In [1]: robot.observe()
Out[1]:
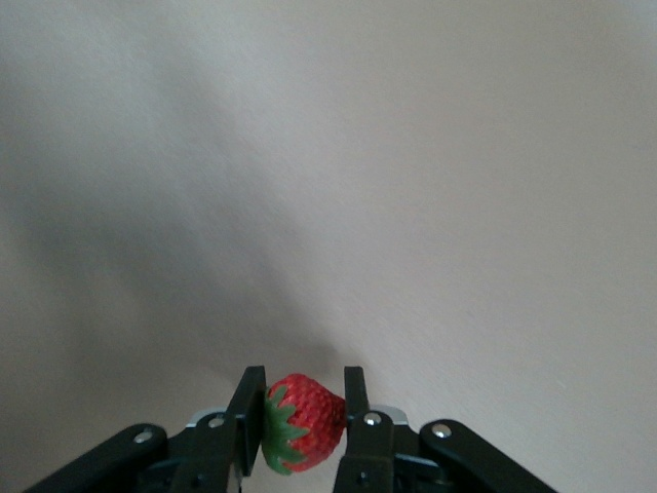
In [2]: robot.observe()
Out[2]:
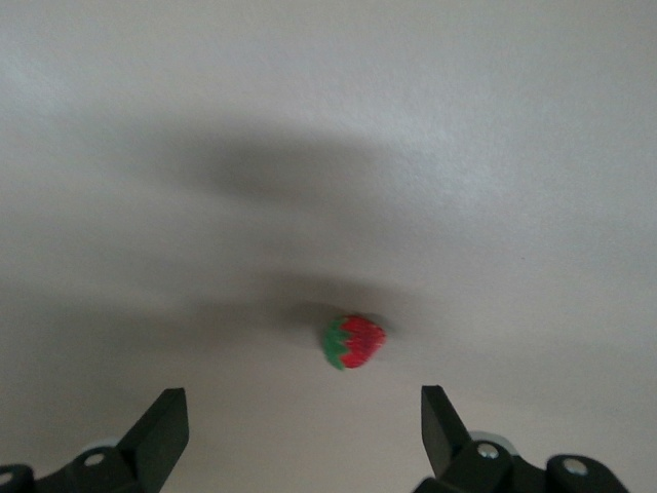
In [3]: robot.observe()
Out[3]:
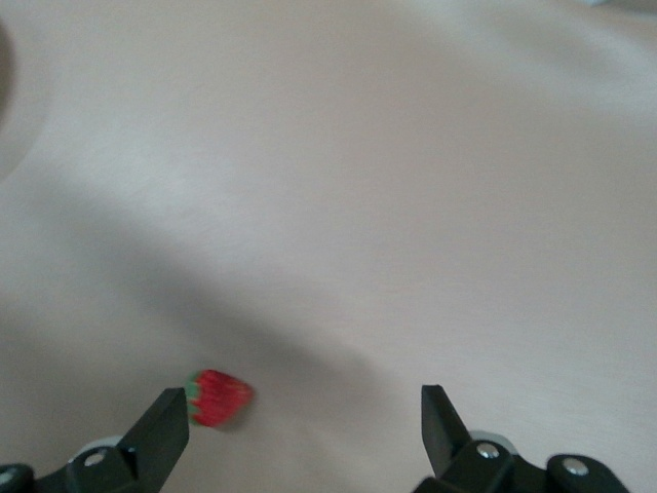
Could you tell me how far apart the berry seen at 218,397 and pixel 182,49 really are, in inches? 10.1 inches.
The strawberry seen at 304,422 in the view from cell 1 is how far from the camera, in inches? 5.1 inches.
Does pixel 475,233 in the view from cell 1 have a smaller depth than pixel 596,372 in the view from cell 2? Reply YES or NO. YES.
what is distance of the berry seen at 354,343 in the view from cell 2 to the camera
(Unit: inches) 8.6 inches.
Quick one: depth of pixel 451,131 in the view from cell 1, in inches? 8.5 inches.
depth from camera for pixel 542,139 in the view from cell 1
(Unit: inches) 8.6 inches.
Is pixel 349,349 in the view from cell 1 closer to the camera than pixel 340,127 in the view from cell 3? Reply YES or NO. YES.
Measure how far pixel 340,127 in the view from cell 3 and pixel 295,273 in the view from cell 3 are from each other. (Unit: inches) 4.2 inches.
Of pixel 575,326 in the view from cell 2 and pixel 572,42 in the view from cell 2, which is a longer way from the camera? Pixel 575,326 in the view from cell 2.
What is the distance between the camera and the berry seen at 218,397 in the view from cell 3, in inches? 9.2 inches.
